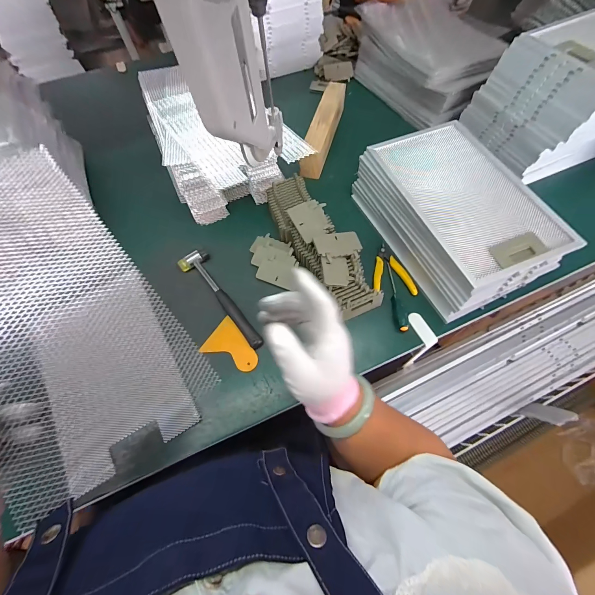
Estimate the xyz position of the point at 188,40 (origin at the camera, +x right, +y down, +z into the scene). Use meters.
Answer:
(-0.052, -0.122, 0.135)

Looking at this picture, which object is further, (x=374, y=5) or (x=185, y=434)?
(x=374, y=5)

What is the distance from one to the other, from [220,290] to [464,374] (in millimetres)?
537

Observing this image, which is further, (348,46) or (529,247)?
(348,46)

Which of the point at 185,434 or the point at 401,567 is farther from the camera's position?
the point at 185,434

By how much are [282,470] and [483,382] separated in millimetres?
520

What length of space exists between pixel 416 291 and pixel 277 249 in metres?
0.275

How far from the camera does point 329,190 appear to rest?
0.664 metres

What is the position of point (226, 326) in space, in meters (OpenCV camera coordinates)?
(-0.130, 0.053, 0.519)

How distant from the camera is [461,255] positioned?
1.433 ft

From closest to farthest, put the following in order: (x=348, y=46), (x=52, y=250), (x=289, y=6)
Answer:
(x=52, y=250)
(x=289, y=6)
(x=348, y=46)

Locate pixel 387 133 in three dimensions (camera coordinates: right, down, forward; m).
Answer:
(0.231, -0.422, 0.731)

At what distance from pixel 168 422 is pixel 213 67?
45.7cm

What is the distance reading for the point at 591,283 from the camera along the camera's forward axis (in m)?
0.673

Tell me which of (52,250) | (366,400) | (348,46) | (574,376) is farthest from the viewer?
(348,46)

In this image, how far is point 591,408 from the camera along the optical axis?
749 mm

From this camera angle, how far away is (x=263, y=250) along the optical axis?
573 millimetres

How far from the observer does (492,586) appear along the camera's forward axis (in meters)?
0.159

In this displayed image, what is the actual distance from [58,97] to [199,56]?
1200 mm

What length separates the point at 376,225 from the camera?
596mm

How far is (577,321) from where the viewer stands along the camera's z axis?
64.0 cm

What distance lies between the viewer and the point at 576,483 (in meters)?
0.686

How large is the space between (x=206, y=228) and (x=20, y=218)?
0.299 metres
